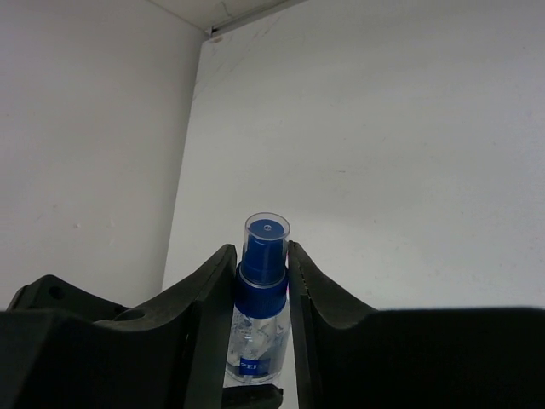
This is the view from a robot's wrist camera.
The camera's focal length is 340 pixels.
shallower of the surface at (469,143) and the surface at (269,177) - the surface at (469,143)
the surface at (109,63) distance from viewpoint - 62.1 centimetres
the surface at (59,12) camera distance - 55.9 centimetres
the surface at (320,212) observed depth - 46.1 centimetres
the surface at (230,242) depth from viewpoint - 57.8 centimetres
true distance the surface at (320,212) to the surface at (469,143) - 19.5 centimetres
depth of the surface at (45,106) - 56.0 centimetres
